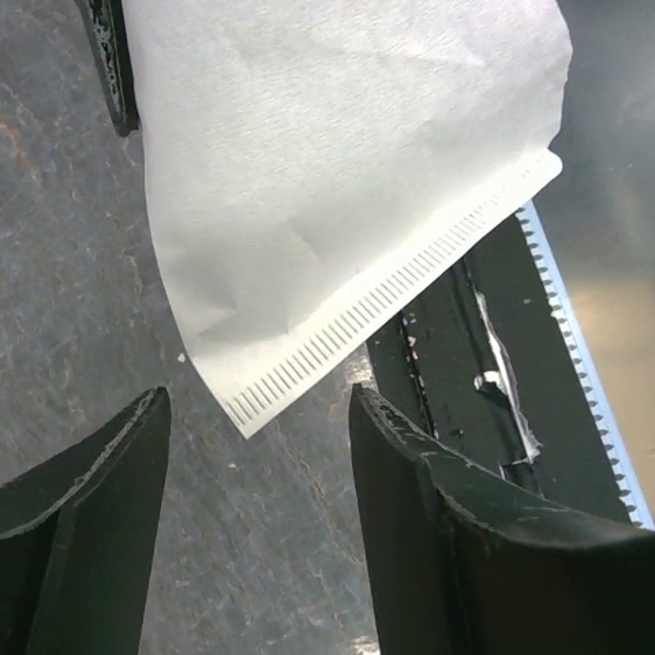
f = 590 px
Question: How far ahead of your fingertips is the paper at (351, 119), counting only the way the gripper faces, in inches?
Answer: 0.9 in.

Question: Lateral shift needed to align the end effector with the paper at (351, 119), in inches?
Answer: Right: 0.7 in.

